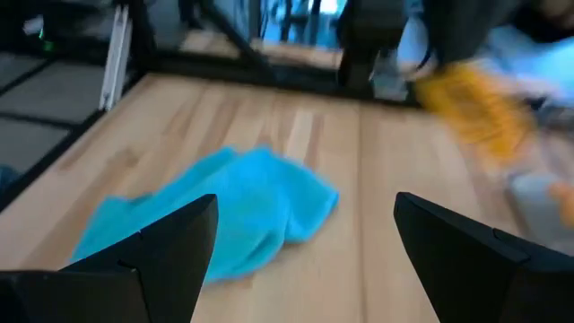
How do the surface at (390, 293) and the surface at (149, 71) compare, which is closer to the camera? The surface at (390, 293)
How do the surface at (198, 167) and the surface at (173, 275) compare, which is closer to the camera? The surface at (173, 275)
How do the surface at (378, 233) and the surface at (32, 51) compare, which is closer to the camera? The surface at (378, 233)
